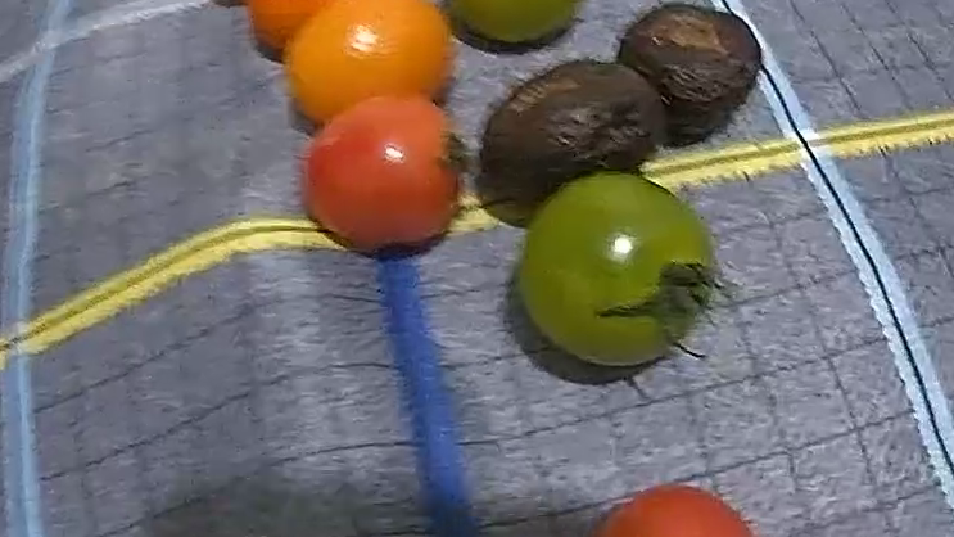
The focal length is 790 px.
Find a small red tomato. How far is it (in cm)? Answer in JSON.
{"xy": [383, 166], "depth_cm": 15.0}
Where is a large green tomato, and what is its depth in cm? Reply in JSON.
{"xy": [619, 260], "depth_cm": 13.4}
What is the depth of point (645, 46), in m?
0.171
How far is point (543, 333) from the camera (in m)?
0.147
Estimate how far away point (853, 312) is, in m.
0.165
